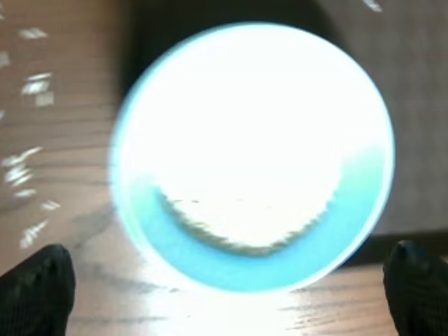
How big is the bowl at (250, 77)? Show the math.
Real size ≈ 12.1 cm
Edge pixels: (110, 157), (394, 157)
Apparent size = 394 − 110 = 284 px
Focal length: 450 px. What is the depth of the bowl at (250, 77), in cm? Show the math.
Depth = focal length × real size / apparent size = 450 × 12.1 / 284 = 19.2 cm
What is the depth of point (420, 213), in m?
0.26
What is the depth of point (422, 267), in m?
0.08
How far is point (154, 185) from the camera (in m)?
0.22
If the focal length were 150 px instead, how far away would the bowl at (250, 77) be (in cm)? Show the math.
Depth = focal length × real size / apparent size = 150 × 12.1 / 284 = 6.4 cm
